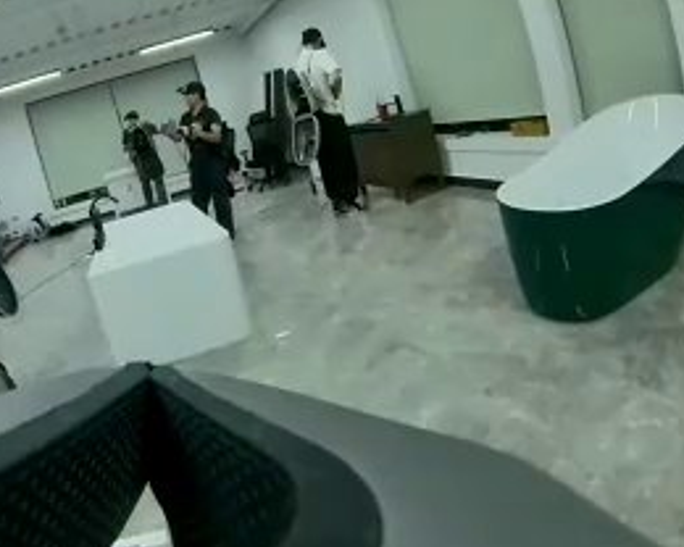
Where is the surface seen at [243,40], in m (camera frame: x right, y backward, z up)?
(-1.066, -4.490, 2.945)

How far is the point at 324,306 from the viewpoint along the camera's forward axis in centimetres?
232.0

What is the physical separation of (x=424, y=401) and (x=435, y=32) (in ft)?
10.641

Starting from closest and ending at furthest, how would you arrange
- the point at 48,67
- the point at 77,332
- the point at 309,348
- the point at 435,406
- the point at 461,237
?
the point at 435,406
the point at 309,348
the point at 77,332
the point at 461,237
the point at 48,67

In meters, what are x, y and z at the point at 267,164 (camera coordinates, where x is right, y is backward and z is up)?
(-1.031, -5.743, 1.580)

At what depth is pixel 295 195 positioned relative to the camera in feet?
16.552

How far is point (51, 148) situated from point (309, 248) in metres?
3.450

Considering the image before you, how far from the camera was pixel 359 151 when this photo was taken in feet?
13.561

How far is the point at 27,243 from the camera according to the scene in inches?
158.27

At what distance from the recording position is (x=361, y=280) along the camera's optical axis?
8.402 ft

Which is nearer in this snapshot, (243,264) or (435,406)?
(435,406)

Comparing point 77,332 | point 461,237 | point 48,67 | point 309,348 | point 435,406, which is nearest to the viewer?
point 435,406

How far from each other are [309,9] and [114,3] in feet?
8.329

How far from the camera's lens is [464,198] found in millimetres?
3566

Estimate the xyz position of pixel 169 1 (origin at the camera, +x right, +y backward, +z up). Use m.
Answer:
(-1.786, -3.686, 3.190)

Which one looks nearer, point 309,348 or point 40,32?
point 309,348

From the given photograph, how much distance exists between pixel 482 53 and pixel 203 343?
3084mm

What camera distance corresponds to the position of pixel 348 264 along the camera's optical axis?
2.813 meters

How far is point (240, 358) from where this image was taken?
6.309 ft

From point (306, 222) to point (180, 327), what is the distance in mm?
2147

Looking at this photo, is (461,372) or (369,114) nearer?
(461,372)

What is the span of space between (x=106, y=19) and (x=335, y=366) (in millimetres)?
4441

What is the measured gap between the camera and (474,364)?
1692mm
